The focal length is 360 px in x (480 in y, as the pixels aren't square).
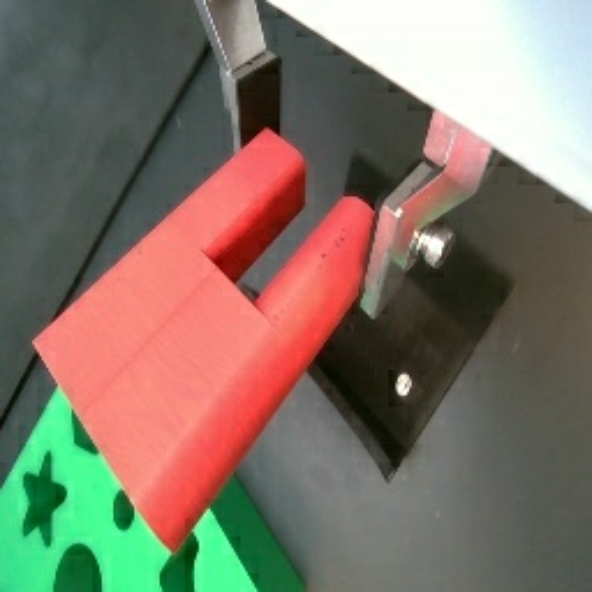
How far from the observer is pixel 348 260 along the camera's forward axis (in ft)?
0.44

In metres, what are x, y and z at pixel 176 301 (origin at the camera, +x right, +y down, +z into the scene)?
(-0.037, 0.001, 0.120)

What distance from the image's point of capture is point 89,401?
103 mm

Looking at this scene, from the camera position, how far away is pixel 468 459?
23.2 centimetres

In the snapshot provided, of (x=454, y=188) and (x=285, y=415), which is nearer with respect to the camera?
(x=454, y=188)

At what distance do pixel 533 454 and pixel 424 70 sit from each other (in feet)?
0.72

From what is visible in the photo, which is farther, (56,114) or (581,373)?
(56,114)

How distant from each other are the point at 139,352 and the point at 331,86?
263 mm

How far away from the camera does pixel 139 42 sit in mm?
347

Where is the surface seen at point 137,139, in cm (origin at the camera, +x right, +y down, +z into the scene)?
(-15.5, -12.2, 36.9)

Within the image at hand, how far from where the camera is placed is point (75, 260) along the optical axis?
0.38 meters

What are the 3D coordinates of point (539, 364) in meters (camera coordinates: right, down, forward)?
(0.157, 0.031, 0.225)

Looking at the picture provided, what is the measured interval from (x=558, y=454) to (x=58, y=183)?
44.7 cm

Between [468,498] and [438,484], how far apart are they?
18 mm

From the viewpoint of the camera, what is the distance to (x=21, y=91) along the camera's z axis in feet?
1.09

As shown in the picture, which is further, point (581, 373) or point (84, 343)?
point (581, 373)

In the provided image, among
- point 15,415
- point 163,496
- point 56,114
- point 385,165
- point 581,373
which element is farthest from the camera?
point 15,415

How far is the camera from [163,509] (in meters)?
0.09

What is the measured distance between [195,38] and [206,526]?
33.4cm

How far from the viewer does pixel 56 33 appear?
32.8 cm

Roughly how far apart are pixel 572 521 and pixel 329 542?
147 millimetres

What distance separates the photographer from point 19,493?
1.025 feet

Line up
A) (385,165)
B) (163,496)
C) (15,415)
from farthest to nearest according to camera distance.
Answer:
(15,415) > (385,165) > (163,496)
